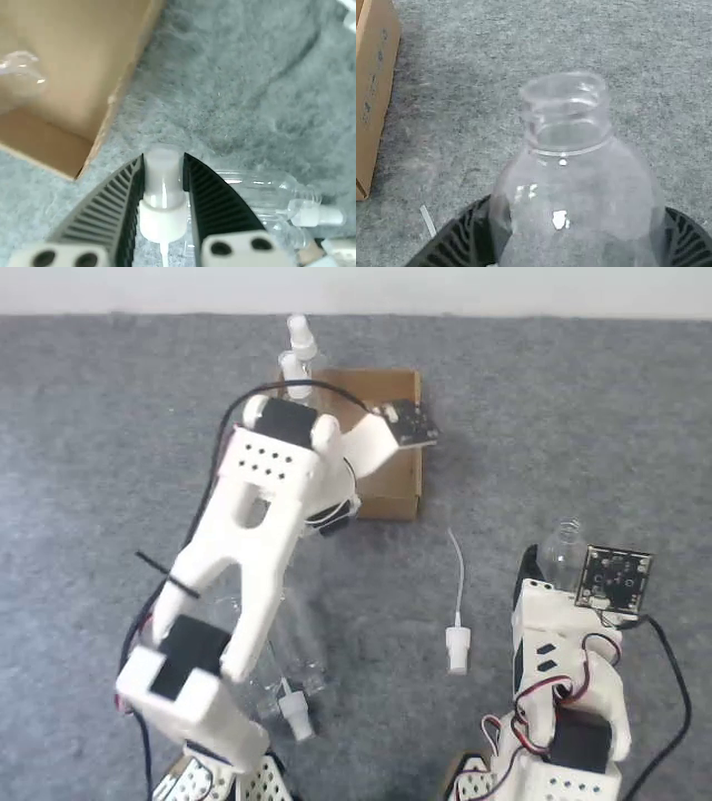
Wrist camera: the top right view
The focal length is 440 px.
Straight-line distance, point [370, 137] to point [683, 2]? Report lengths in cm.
I'd say 27.6 cm.
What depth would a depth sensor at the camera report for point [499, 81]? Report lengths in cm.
I'd say 33.2 cm.
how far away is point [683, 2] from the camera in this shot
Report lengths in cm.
Approximately 38.1 cm.
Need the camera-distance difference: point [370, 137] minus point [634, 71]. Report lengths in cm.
-4.6 cm.
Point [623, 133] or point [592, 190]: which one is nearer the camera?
That's point [592, 190].
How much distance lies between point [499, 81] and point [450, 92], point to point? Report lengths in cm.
Roughly 3.6 cm in a straight line.
